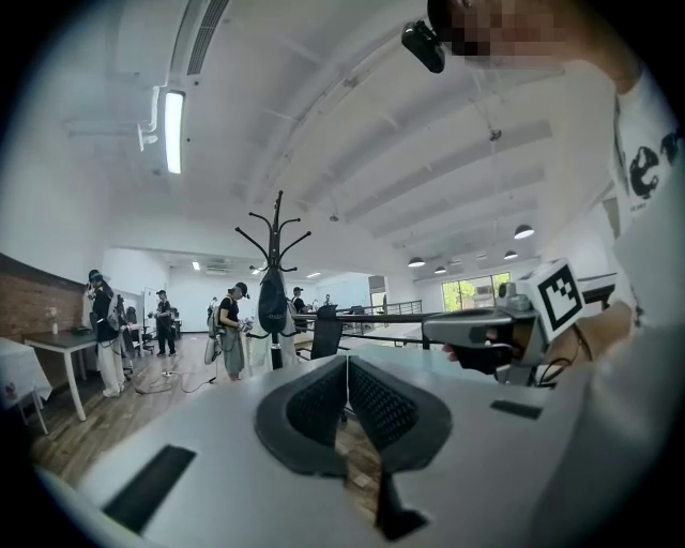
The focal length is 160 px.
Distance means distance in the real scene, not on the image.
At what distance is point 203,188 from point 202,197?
0.174 meters

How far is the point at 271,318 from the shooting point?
627 mm

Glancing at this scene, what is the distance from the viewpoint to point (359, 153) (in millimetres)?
2387

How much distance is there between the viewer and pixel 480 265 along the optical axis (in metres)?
4.886

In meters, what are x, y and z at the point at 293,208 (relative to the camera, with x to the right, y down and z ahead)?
(-1.188, -1.560, 3.626)

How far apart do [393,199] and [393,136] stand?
1.696 m

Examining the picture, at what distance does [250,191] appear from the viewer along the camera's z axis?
8.929ft

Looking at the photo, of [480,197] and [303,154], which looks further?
[480,197]

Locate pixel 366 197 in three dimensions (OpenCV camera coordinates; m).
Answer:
(0.558, -1.828, 3.662)

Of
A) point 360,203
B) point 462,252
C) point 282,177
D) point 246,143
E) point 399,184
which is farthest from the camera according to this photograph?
point 462,252

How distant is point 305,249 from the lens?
377.6 centimetres

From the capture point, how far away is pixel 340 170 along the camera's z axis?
2.751 meters

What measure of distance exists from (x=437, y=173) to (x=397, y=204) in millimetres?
1302

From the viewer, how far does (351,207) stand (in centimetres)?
403.6

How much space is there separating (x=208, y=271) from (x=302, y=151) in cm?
482.2

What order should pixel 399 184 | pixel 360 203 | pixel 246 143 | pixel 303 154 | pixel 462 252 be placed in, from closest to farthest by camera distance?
pixel 246 143, pixel 303 154, pixel 399 184, pixel 360 203, pixel 462 252

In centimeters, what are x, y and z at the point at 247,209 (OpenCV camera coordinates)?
(-203.9, -136.5, 302.2)

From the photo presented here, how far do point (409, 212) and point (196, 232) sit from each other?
16.546 feet

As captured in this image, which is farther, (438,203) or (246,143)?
(438,203)

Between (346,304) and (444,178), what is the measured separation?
4.380 m

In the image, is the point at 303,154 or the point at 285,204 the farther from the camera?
the point at 285,204

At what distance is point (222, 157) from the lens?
6.219 feet

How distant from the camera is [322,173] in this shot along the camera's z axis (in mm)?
2786
